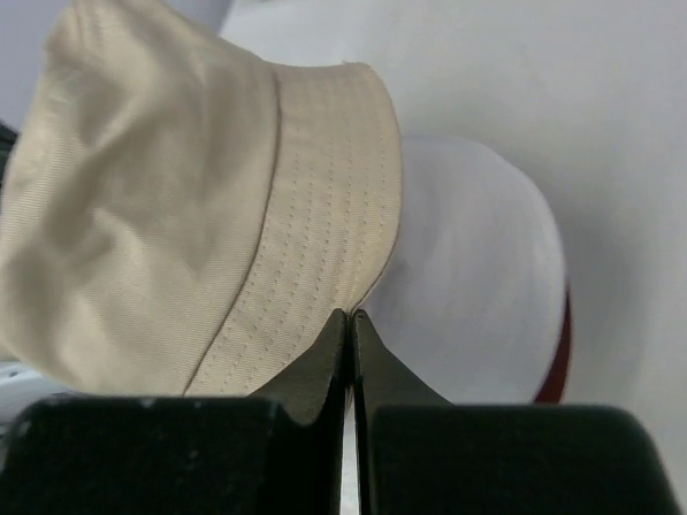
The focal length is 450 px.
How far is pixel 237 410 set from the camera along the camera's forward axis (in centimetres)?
3.5

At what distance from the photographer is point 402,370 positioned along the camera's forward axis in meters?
0.09

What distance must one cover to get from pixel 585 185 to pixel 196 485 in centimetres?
37.0

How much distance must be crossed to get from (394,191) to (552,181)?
0.798 ft

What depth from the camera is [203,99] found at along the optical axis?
185mm

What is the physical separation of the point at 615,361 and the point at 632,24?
0.26 meters

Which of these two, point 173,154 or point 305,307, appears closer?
point 305,307

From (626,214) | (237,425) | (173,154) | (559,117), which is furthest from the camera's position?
(559,117)

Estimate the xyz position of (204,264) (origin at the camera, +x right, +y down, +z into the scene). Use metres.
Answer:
(-0.051, 0.003, 0.166)

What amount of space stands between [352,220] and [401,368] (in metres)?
0.08

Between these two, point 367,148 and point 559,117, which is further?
point 559,117

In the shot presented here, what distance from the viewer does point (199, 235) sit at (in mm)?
172

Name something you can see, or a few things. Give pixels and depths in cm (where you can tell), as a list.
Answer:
- cream-beige hat [167, 207]: 17.6 cm
- white hat [478, 263]
- dark red hat [555, 361]

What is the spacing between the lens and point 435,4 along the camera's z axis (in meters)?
0.48

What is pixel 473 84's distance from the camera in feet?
1.40

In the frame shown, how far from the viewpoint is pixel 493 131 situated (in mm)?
400

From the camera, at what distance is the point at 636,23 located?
34.7 cm

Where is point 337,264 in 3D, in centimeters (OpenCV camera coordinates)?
(-0.2, 0.3, 16.0)
